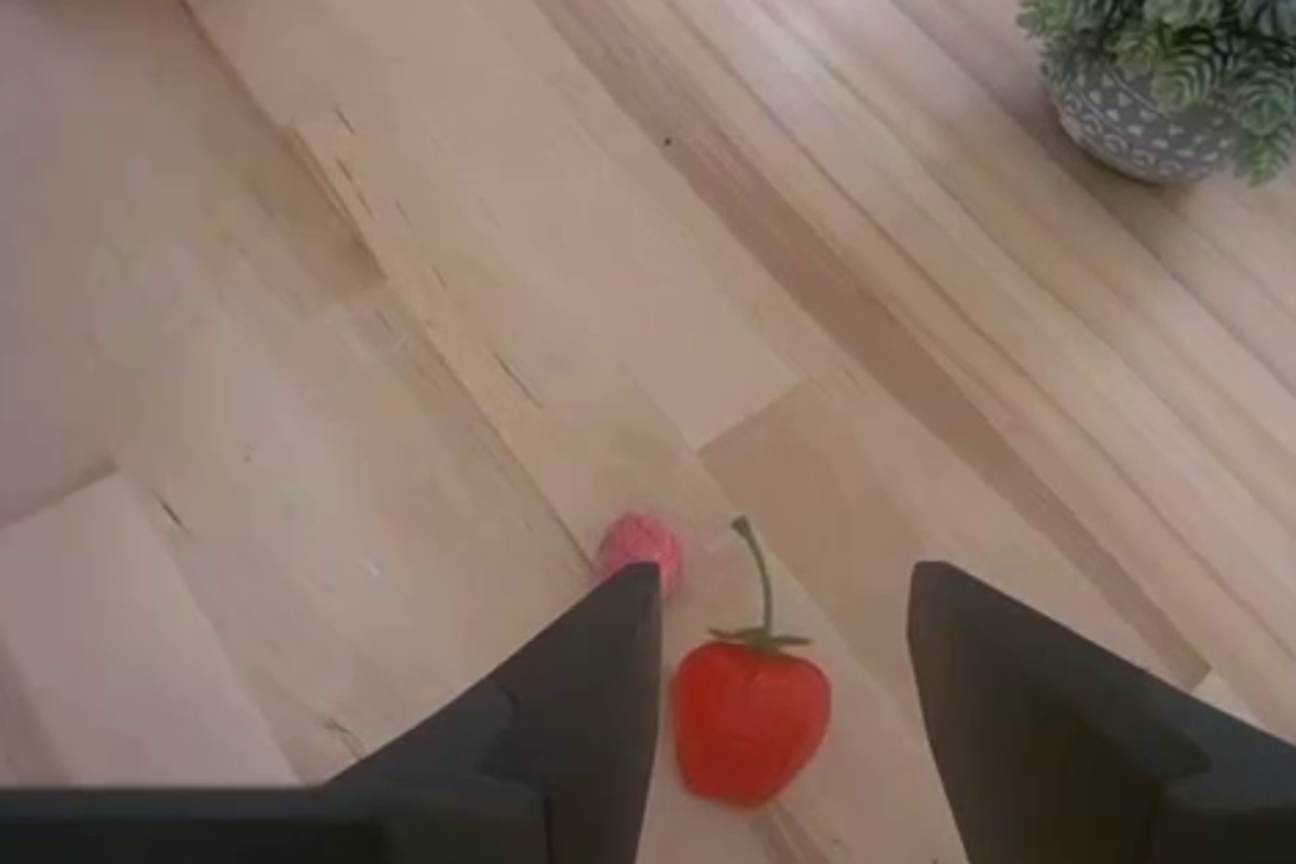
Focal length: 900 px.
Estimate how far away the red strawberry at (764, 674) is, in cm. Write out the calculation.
Physical size ≈ 3.7 cm
Edges: (693, 647), (829, 699)
Apparent size = √((829 - 693)² + (699 - 647)²) = 146 px
Distance = focal length × physical size / apparent size = 900 × 3.7 / 146 = 22.8 cm
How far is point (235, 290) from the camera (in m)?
0.28
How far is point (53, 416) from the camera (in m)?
0.25
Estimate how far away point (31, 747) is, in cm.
21.7
